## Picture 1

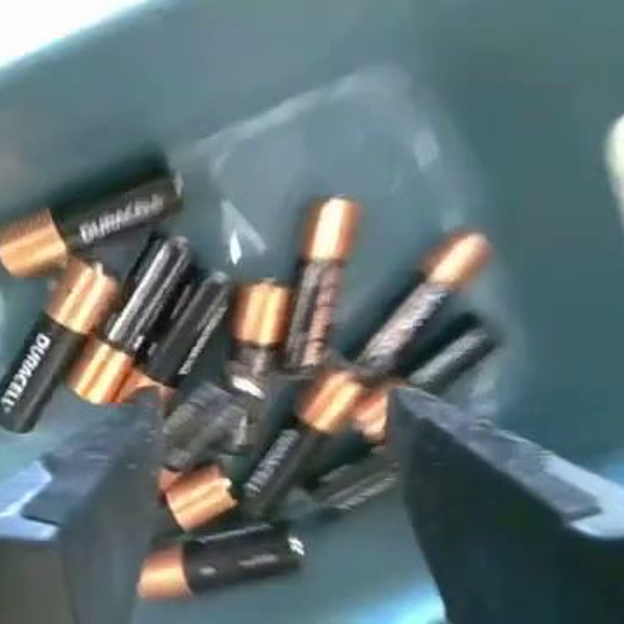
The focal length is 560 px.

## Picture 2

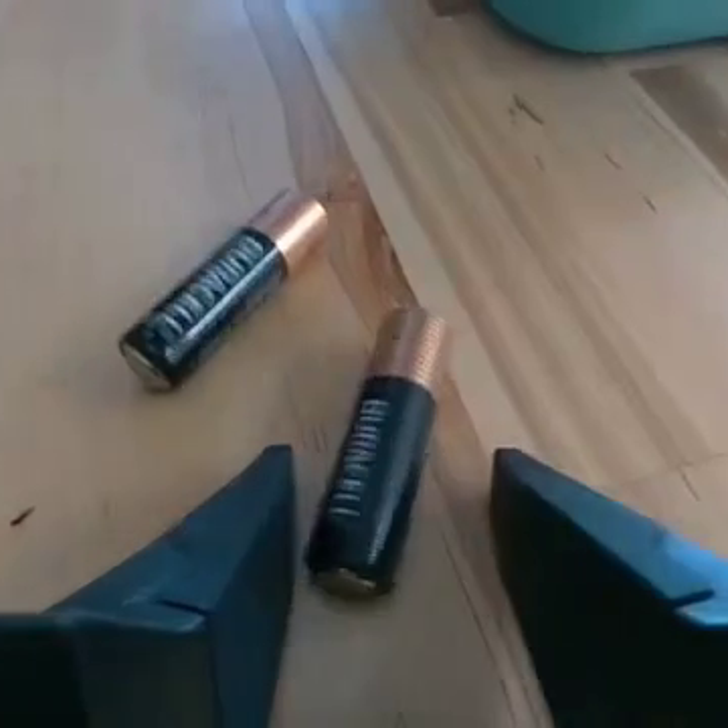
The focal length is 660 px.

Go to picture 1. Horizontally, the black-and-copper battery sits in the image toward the left.
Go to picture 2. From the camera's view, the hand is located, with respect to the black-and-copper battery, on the right.
